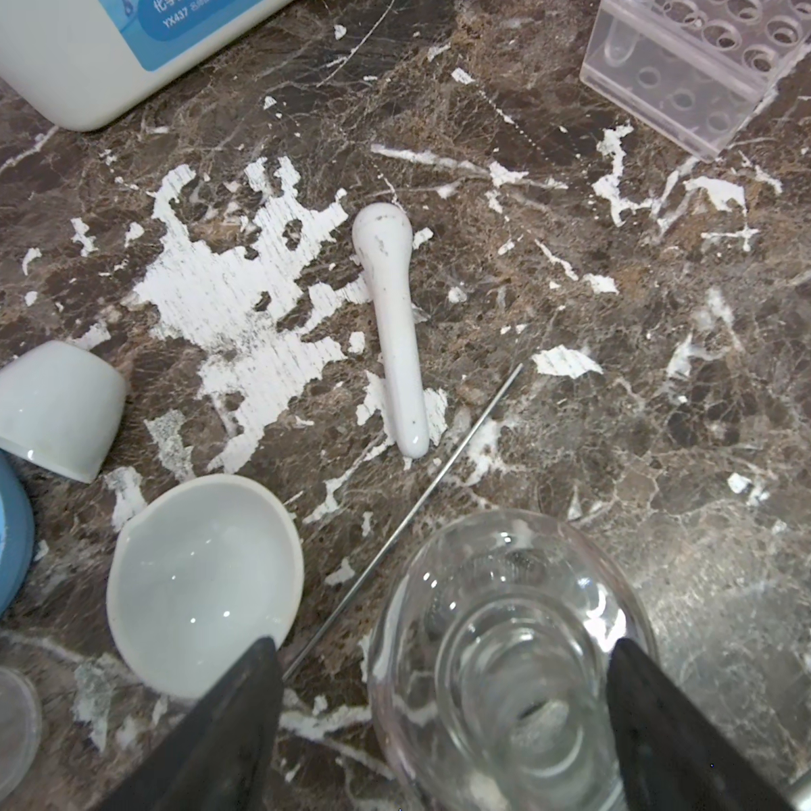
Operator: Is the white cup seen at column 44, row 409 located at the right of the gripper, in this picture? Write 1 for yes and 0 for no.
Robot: 0
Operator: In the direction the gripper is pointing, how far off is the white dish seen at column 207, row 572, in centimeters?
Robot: around 5.7 cm
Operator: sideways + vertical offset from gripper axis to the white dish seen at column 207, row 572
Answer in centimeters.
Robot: left: 7.9 cm, down: 3.2 cm
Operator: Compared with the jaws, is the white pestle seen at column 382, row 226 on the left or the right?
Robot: left
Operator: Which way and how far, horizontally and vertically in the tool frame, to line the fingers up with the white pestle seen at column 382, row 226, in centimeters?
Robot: left: 2.0 cm, up: 6.6 cm
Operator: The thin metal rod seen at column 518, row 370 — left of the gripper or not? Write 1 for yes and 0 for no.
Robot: 0
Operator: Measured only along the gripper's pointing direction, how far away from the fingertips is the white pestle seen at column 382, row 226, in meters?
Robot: around 0.129 m
